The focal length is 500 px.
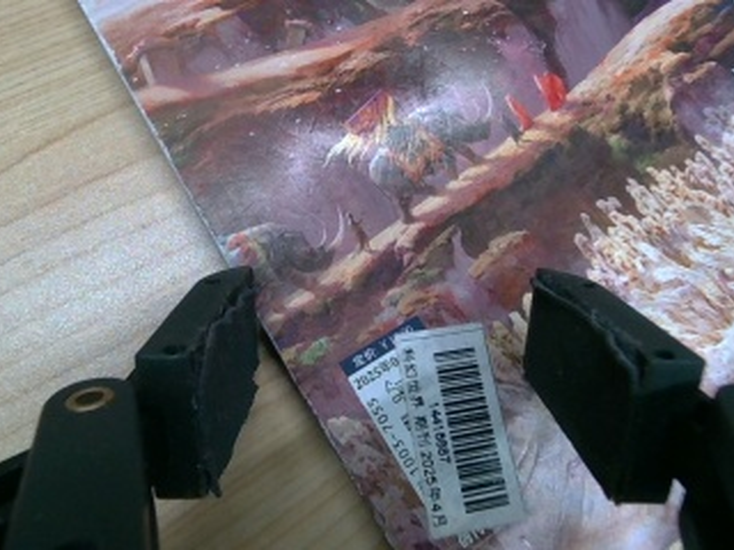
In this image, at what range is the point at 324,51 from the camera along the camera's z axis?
0.116m

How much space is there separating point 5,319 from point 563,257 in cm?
11.8

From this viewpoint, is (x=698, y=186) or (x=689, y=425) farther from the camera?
(x=698, y=186)

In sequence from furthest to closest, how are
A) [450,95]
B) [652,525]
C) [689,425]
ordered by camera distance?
[450,95]
[652,525]
[689,425]

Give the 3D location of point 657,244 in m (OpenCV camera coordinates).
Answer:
(0.064, -0.007, 0.112)

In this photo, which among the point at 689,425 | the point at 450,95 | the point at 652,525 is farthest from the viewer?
the point at 450,95

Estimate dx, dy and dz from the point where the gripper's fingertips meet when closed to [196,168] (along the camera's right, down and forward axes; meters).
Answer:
(-0.045, -0.033, 0.001)

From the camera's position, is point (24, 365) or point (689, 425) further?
point (24, 365)

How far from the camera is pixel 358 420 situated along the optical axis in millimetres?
92

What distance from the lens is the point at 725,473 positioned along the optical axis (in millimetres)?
57

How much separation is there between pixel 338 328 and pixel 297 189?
30 mm

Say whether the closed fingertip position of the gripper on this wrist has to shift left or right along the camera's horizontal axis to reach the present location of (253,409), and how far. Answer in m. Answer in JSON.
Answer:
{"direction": "left", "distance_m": 0.028}

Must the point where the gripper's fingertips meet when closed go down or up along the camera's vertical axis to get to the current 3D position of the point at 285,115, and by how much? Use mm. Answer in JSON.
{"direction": "up", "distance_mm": 42}

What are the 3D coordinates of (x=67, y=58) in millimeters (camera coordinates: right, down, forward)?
(-74, -54, 119)

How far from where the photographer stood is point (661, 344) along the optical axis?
0.069m

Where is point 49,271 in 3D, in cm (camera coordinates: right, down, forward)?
(-6.9, -0.1, 10.5)

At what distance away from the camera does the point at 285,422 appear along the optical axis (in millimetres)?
103

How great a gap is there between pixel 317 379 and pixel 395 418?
16mm

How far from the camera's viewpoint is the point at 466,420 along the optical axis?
9.4cm

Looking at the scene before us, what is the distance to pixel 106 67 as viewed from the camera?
120 millimetres

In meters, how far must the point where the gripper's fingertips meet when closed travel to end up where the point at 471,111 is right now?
0.050

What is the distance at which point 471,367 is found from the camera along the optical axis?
9.7 cm

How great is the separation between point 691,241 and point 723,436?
0.068 metres

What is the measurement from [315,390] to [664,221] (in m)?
0.087

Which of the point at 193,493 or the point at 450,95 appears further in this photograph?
the point at 450,95

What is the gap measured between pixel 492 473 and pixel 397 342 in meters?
0.029

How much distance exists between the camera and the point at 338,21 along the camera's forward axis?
0.393 feet
